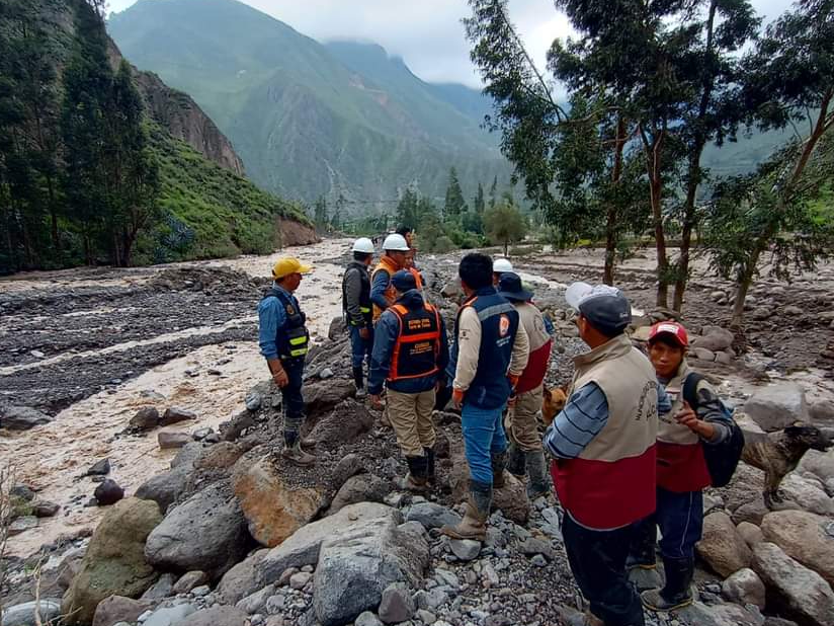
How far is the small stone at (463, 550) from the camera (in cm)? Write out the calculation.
Edges: (449, 549), (481, 549)
Actual size ≈ 22.1 cm
Size in pixels = 481 - 449 = 32 px
Focal length ≈ 460 px
Depth = focal length · actual size / size in pixels = 460 · 22.1 / 32 = 317.7 cm
